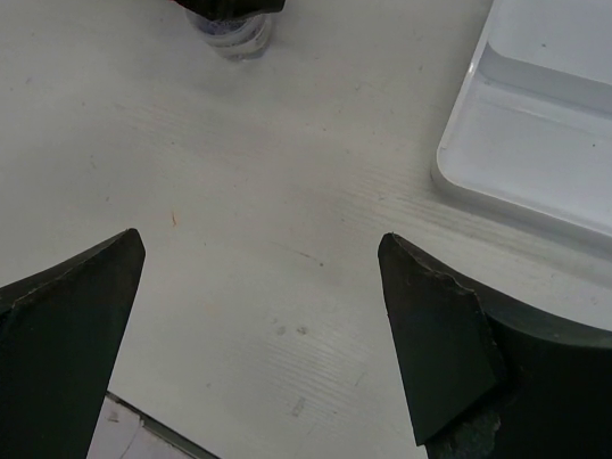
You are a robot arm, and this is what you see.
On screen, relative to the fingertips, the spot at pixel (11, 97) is higher.
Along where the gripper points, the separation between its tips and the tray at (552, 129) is 14 centimetres.
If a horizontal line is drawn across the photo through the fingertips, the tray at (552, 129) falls above it.
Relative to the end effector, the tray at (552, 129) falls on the right.
